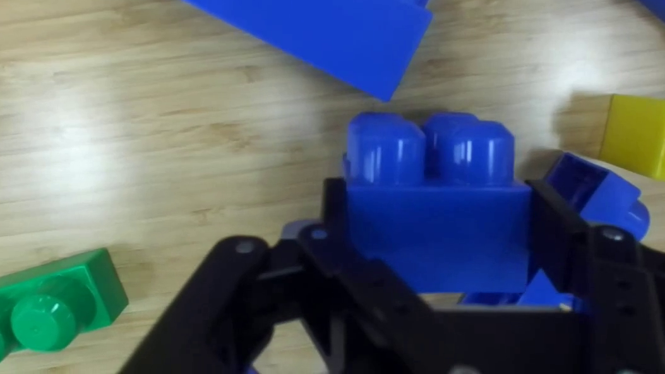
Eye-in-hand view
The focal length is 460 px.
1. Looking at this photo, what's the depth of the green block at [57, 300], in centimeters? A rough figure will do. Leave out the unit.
18
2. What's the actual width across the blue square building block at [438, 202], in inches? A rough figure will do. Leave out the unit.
2
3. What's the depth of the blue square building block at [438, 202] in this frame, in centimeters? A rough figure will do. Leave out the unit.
15
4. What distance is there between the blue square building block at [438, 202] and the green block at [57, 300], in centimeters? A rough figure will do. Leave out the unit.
15
